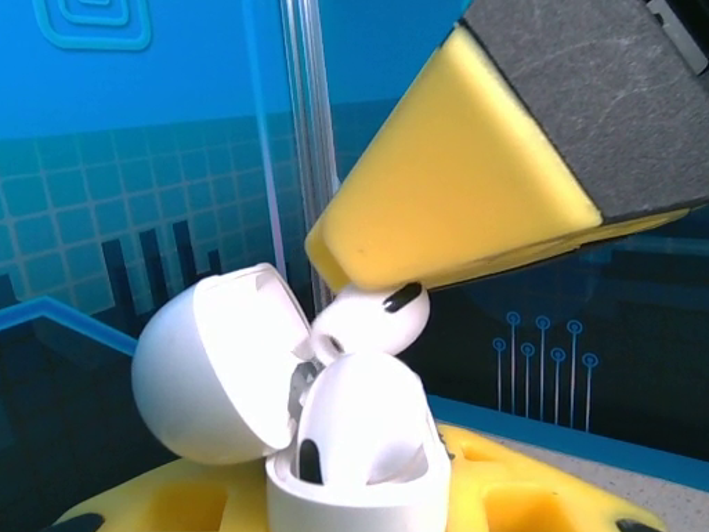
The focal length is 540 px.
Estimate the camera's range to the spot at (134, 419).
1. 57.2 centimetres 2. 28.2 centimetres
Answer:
1.
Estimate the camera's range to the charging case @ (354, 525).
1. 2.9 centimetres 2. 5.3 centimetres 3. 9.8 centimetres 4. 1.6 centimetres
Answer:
2.
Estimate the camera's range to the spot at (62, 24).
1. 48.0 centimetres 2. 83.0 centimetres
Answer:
1.
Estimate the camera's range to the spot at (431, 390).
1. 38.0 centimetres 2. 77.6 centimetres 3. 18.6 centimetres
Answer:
2.
